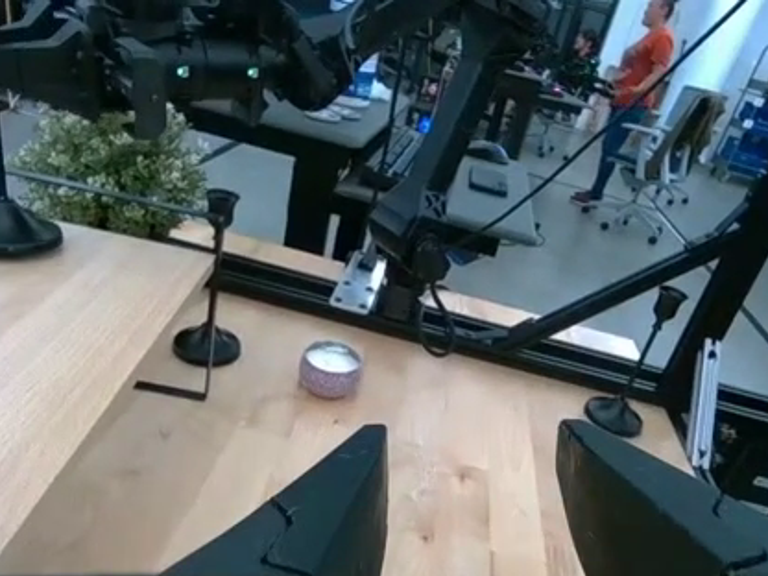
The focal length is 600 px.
Find the distance between the round tin tealight located at x=331, y=362 and the camera.
A. 0.595 metres B. 0.308 metres
Answer: A. 0.595 metres
What's the actual width across the round tin tealight located at x=331, y=362?
A. 0.142 metres B. 0.060 metres C. 0.093 metres D. 0.219 metres
Answer: B. 0.060 metres
